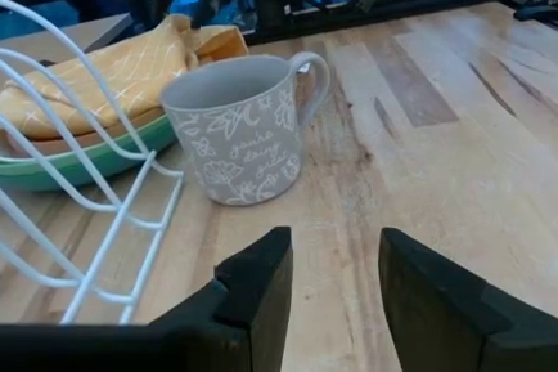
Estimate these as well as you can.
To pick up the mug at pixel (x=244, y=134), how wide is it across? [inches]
approximately 5 in
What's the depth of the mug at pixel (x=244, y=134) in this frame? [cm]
approximately 30 cm
